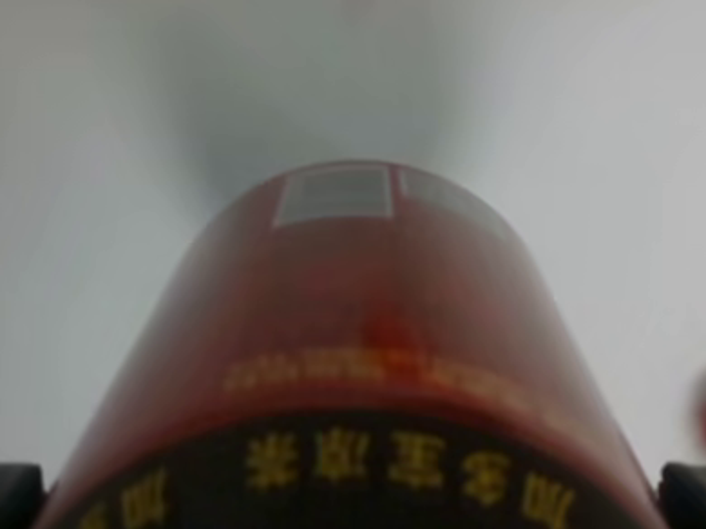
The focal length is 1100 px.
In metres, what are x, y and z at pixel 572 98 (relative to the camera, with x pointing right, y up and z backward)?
(0.049, 0.037, -0.246)

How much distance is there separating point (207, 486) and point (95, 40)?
7.20 inches

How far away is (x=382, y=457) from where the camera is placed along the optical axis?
3.08 inches

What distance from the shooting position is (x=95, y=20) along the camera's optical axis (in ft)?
0.794

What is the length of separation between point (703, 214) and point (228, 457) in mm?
193

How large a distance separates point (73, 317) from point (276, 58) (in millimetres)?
75

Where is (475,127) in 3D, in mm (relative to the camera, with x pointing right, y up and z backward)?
(27, 30, -247)

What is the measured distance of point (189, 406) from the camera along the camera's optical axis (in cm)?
8.7

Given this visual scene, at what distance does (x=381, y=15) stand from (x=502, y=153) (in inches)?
1.60

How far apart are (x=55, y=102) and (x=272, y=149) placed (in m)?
0.049

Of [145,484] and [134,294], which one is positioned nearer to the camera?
[145,484]

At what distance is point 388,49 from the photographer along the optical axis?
0.800 feet

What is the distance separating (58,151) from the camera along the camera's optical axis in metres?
0.247

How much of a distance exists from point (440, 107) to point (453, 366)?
161 millimetres

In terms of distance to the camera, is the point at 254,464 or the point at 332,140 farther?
the point at 332,140

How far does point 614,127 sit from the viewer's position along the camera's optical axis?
0.809ft

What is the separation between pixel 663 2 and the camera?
242 mm

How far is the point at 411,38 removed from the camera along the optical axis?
9.59 inches

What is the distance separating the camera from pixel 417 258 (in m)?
0.123

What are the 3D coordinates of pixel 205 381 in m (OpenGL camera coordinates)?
(-0.012, -0.010, -0.091)

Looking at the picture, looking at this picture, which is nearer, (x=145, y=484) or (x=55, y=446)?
(x=145, y=484)
